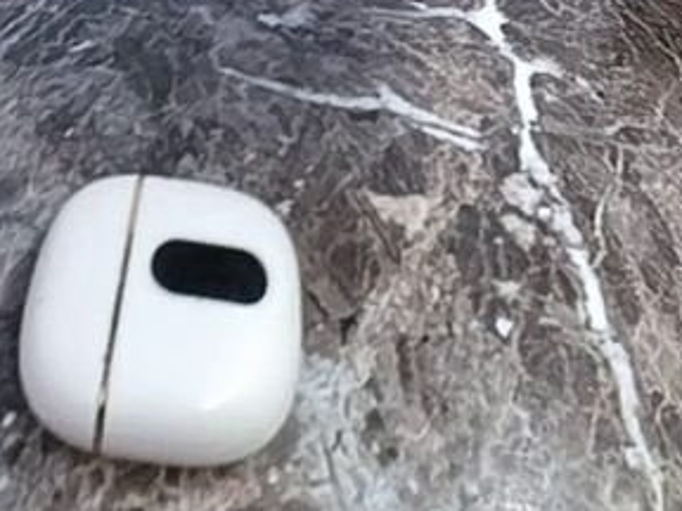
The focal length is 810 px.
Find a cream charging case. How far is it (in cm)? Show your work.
Location: (162, 318)
Endpoints: (27, 304), (299, 338)
Size in pixels = √((299 − 27)² + (338 − 304)²) = 274 px
True size ≈ 4.3 cm
Depth = focal length × true size ÷ size in pixels = 810 × 4.3 ÷ 274 = 12.7 cm
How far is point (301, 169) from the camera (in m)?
0.185
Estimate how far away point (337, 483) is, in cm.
12.7
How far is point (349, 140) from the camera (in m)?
0.195
